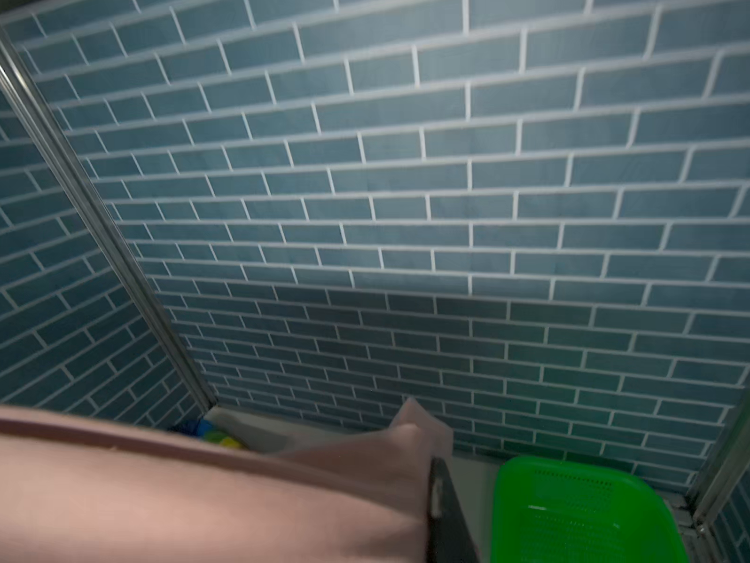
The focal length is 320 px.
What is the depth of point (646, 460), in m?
0.577
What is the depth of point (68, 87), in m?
0.533
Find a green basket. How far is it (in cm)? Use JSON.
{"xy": [576, 512], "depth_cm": 57.7}
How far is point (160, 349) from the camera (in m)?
0.806
